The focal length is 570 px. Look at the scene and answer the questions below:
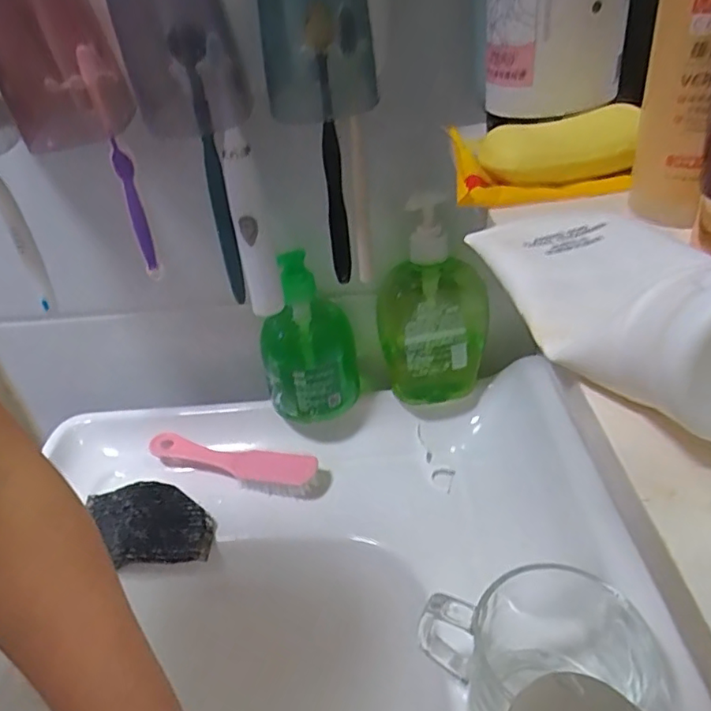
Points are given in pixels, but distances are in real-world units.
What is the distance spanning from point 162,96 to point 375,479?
344 mm

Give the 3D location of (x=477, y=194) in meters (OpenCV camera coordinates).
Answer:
(0.055, -0.073, 0.265)

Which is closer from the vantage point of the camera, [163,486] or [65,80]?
[65,80]

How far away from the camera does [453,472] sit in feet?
1.68

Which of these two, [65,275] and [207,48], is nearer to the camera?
[207,48]

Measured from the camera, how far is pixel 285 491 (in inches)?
19.53

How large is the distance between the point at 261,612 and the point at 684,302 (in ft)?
1.39

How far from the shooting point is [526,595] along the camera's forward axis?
39.8cm

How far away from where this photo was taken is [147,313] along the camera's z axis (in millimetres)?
555

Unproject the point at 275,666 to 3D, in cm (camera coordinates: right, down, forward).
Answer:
(-6.4, 24.8, 44.6)

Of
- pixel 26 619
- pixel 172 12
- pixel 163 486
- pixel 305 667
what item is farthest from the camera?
pixel 163 486

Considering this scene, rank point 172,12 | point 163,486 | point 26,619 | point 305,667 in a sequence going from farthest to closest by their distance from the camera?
point 163,486 → point 305,667 → point 172,12 → point 26,619

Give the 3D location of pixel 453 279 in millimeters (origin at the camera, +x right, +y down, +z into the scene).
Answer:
(83, -64, 490)

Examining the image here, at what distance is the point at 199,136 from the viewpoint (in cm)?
37.3

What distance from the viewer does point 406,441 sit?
0.52m

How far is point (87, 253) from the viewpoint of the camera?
520 mm

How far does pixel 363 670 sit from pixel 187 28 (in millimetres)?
455

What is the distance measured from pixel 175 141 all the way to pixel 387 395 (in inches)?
11.35

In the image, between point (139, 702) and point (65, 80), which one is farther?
point (65, 80)

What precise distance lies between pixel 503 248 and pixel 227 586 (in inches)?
14.76

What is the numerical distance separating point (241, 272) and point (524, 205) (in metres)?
0.23

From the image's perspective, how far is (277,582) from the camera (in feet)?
1.52

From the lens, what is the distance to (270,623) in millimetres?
456
